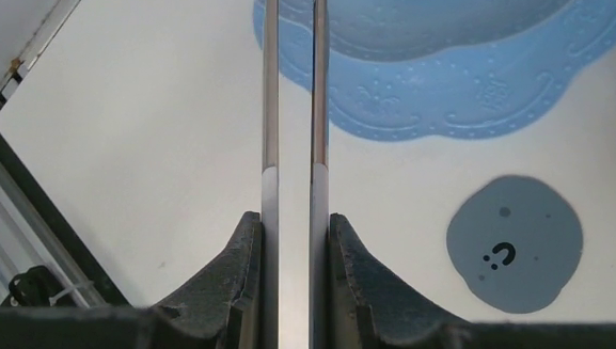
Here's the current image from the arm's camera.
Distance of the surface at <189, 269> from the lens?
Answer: 38.3 cm
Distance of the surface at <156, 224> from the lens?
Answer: 39.3 cm
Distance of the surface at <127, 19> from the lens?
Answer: 40.1 cm
